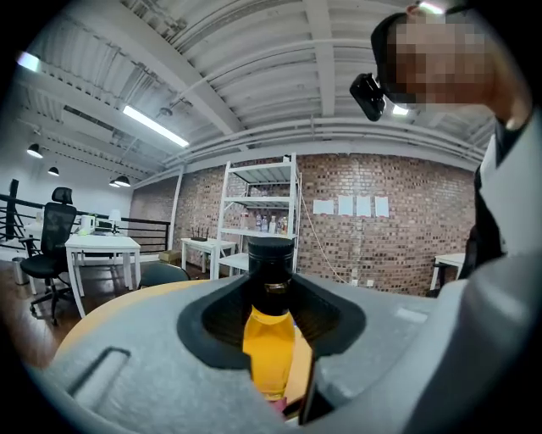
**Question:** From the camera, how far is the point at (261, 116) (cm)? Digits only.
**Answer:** 194

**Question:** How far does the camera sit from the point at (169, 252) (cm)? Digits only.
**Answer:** 246

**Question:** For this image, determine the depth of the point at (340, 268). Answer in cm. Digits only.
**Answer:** 162

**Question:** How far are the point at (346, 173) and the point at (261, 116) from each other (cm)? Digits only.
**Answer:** 173

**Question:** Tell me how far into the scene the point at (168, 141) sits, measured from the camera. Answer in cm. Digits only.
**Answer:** 226

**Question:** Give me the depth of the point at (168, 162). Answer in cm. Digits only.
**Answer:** 294

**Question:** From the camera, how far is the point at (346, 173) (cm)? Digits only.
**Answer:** 176

